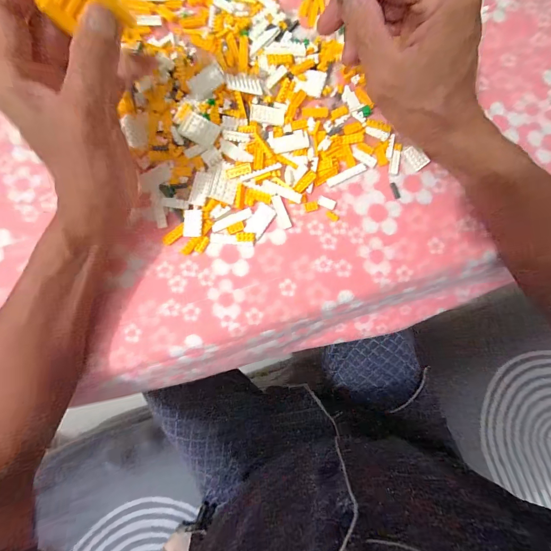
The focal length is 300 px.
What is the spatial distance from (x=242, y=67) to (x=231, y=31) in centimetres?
4.4

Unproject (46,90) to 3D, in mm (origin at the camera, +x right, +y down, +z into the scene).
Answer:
(-136, -110, 181)

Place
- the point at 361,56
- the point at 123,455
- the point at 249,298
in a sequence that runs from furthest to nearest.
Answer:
the point at 123,455
the point at 249,298
the point at 361,56

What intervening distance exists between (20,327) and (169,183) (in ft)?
0.528

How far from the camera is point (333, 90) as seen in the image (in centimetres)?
29.6

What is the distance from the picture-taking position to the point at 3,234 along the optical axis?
28.2 cm

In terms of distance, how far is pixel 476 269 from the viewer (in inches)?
11.88

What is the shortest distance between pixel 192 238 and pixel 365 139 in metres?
0.188

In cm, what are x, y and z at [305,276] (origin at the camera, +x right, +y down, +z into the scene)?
(2.8, 0.1, 28.0)

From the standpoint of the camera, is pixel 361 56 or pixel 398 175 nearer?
pixel 361 56

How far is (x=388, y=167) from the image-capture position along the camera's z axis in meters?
0.290

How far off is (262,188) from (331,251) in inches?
3.43

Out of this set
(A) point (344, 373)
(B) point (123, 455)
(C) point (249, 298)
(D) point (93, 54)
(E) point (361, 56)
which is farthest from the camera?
(B) point (123, 455)

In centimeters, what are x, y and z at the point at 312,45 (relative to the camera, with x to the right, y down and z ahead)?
(3.7, -22.6, 29.8)

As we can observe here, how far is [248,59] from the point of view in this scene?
0.295 metres

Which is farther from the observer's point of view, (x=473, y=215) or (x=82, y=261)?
(x=473, y=215)

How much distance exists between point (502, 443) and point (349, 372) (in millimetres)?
321

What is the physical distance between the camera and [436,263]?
0.950 ft

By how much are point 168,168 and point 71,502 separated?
0.581 metres

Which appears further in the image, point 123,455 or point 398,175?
point 123,455

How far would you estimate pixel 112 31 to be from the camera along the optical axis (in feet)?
0.589

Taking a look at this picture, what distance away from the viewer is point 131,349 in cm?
27.3

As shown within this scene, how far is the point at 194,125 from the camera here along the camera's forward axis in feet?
0.909
